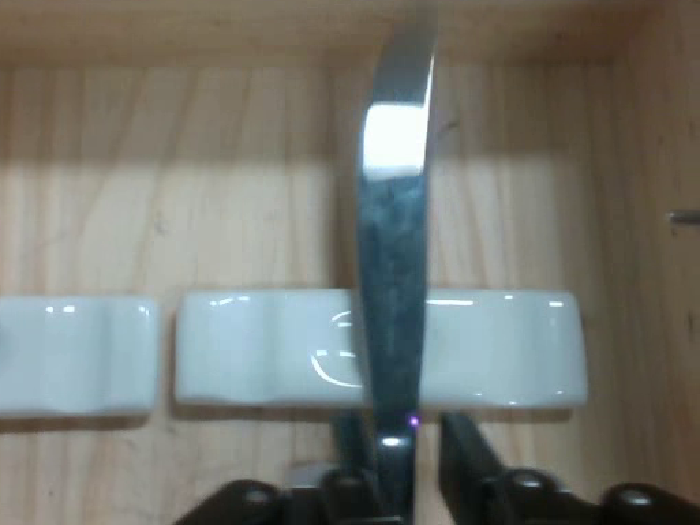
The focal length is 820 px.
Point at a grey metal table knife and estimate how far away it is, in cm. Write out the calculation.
Pixel: (392, 173)
Edge pixels: (359, 264), (425, 268)
Size in pixels = sqrt((425 - 359)^2 + (268 - 264)^2) = 66 px
Actual size ≈ 1.8 cm
Depth = focal length * actual size / size in pixels = 820 * 1.8 / 66 = 22.4 cm
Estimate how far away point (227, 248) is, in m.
0.248
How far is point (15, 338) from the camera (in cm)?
22.8
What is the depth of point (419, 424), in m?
0.232
